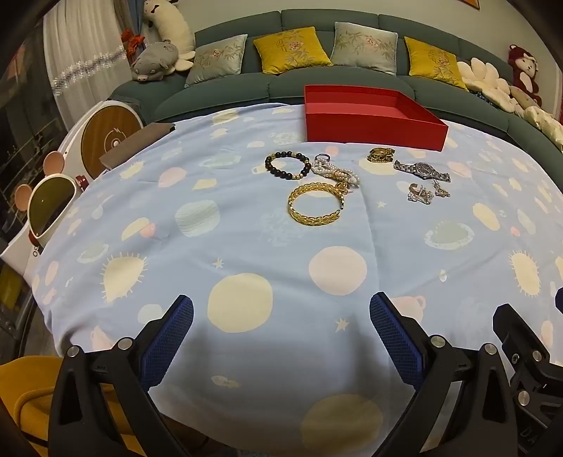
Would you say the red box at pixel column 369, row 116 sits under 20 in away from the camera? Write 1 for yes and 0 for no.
1
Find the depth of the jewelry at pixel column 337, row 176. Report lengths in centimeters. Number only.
23.8
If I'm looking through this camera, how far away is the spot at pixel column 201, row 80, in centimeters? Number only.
108.9
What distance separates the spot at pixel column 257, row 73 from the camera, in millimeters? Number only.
999
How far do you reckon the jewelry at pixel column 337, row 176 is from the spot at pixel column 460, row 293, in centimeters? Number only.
17.9
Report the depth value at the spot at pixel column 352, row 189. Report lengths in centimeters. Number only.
23.0
